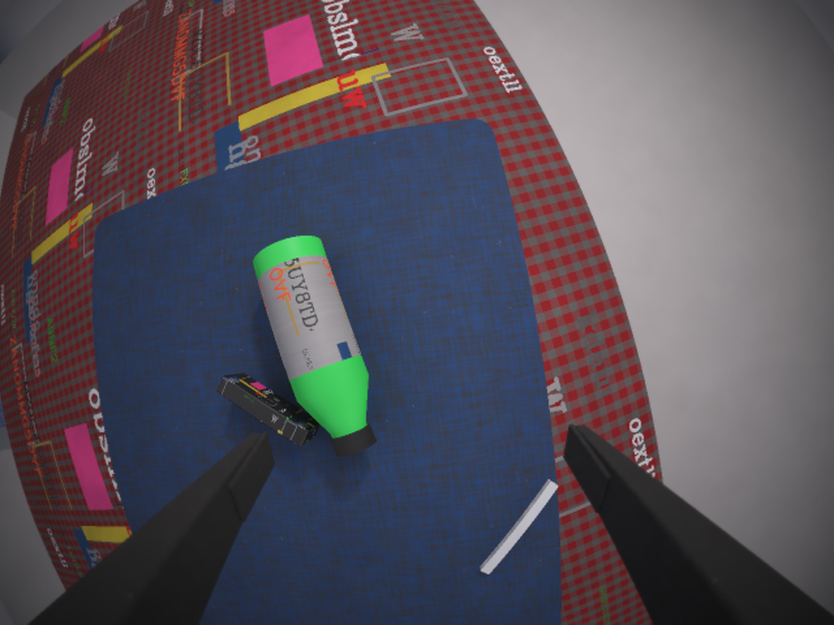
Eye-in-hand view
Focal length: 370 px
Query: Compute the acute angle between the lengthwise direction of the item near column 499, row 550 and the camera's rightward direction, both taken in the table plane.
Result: 57°
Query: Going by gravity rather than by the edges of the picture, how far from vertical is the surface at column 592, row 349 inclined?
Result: 90°
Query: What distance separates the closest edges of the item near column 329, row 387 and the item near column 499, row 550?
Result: 13 cm
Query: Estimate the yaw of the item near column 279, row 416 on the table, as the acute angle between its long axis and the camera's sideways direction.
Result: 27°
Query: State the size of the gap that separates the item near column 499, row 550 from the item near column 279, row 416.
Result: 17 cm
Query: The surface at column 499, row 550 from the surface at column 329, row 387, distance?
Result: 19 cm
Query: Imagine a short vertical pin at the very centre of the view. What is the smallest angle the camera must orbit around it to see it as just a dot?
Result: 6°
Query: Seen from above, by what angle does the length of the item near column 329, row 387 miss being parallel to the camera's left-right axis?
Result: 69°
